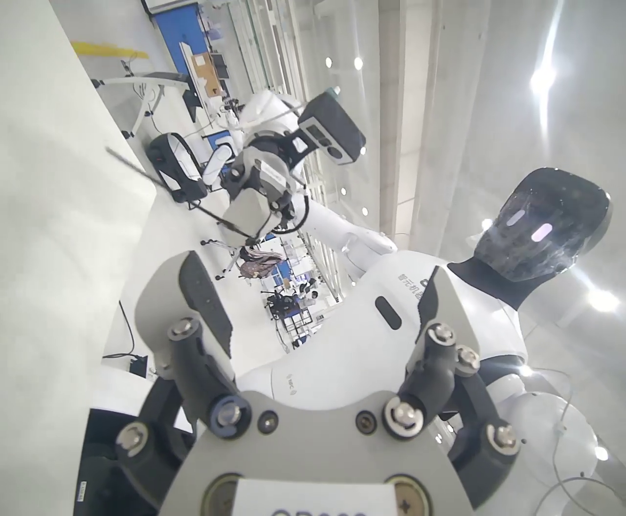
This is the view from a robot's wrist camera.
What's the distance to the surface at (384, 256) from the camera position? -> About 0.52 m.
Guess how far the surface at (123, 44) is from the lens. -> About 2.52 m.
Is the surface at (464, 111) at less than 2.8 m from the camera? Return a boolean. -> False
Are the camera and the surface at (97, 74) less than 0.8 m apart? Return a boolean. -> False
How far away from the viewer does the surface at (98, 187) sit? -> About 0.40 m.
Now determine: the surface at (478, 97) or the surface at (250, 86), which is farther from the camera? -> The surface at (250, 86).
